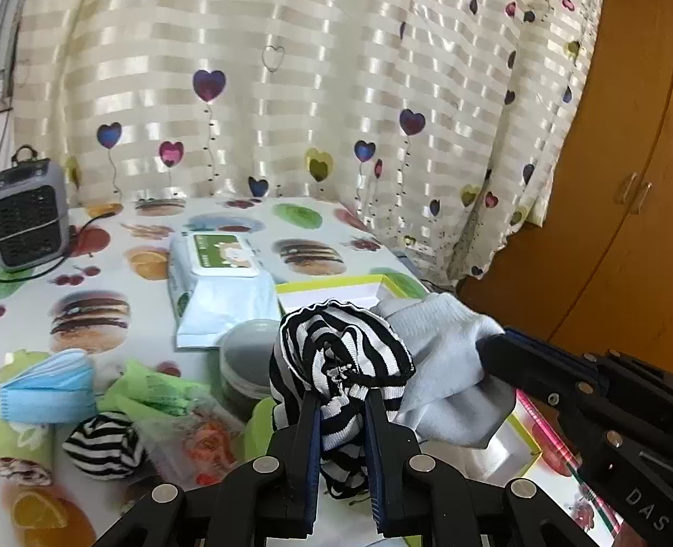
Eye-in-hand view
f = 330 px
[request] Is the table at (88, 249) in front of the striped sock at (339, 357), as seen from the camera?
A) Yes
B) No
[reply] B) No
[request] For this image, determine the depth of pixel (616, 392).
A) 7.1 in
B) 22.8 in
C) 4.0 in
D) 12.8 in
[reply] C) 4.0 in
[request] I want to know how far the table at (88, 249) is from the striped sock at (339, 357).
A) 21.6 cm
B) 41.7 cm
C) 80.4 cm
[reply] B) 41.7 cm
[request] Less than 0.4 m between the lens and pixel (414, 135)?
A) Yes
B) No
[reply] B) No
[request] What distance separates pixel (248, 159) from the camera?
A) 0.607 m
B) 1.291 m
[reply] A) 0.607 m
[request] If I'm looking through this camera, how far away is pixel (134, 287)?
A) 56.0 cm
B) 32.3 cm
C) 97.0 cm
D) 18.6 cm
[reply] B) 32.3 cm
